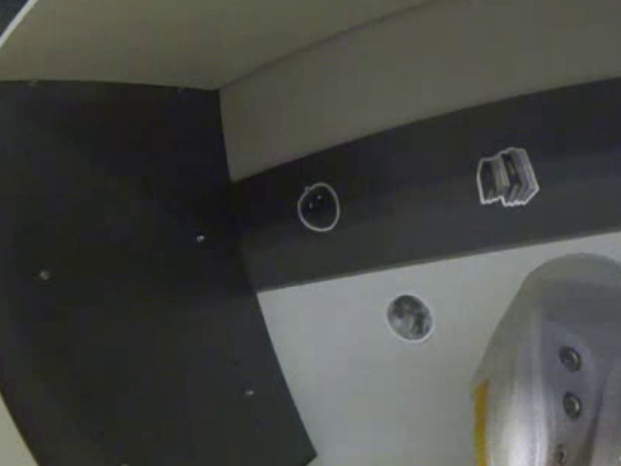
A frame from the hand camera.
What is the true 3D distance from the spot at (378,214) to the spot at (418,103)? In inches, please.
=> 4.1
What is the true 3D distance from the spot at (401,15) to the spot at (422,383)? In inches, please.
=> 13.8
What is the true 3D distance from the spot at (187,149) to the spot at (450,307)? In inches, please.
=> 11.3
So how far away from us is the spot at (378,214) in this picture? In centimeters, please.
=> 38.6
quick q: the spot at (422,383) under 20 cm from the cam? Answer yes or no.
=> No.
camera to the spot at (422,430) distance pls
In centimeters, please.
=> 38.2
